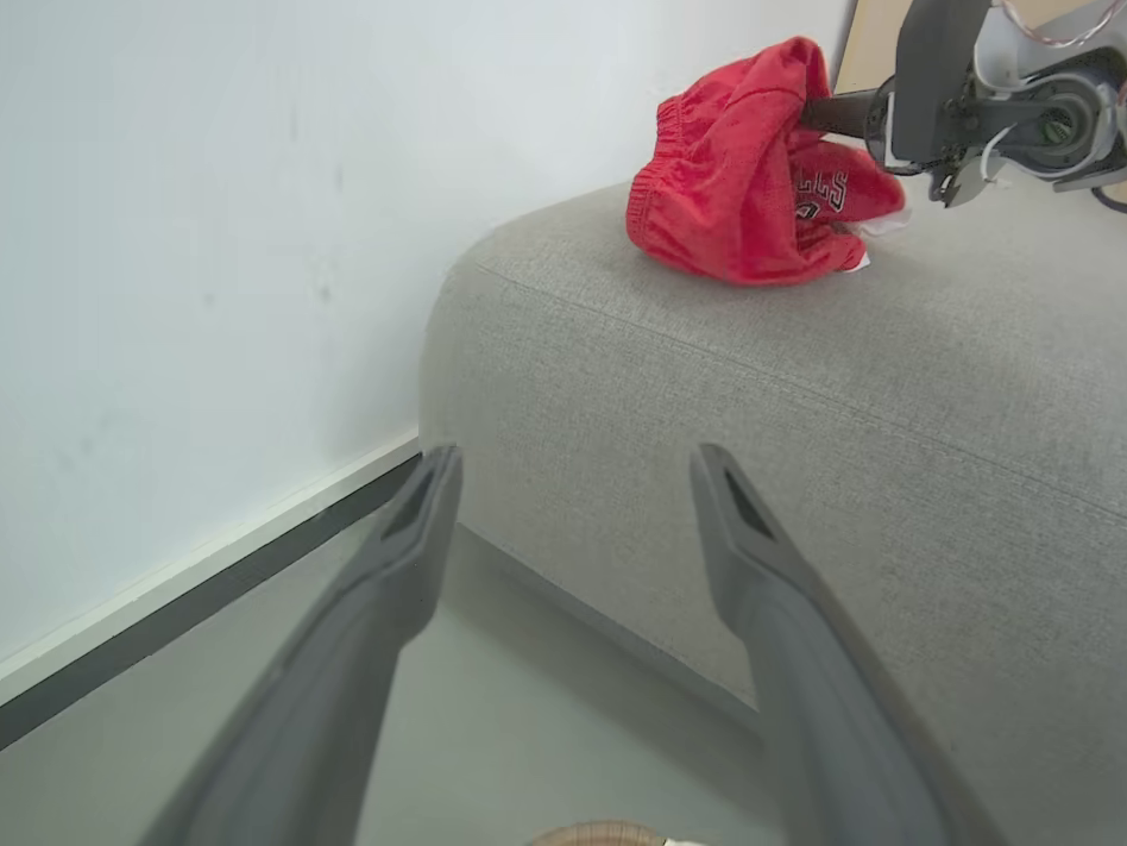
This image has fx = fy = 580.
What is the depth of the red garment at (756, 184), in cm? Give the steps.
Physical size ~ 12.4 cm
Opposite edges: (646, 250), (830, 141)
Size in the image = sqrt((830 - 646)**2 + (250 - 141)**2) = 214 px
Depth = focal length * physical size / size in the image = 580 * 12.4 / 214 = 33.6 cm
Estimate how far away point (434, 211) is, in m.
0.548
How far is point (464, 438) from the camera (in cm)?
43.3
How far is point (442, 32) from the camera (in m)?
0.476
